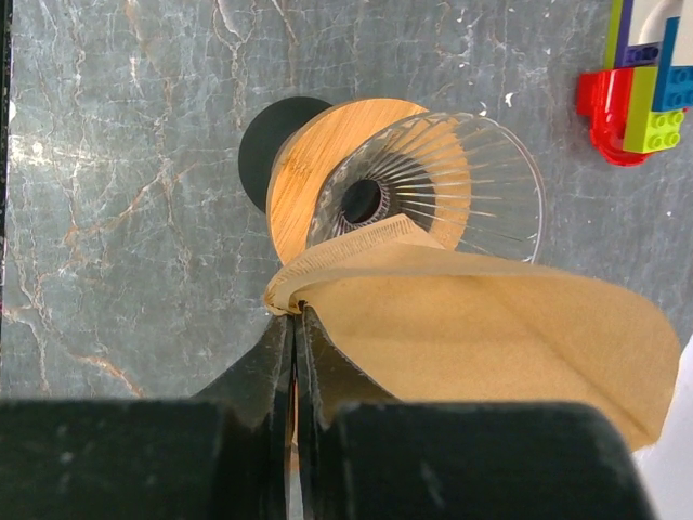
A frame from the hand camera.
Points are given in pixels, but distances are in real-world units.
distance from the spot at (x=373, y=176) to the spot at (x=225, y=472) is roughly 195 millimeters
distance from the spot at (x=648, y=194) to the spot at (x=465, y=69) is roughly 242 millimeters
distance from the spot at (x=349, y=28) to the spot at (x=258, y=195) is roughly 131 millimeters
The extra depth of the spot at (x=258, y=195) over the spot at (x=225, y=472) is 297 millimeters.
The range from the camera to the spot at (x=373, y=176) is 222 millimeters.
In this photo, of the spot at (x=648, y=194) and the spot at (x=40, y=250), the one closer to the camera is the spot at (x=40, y=250).
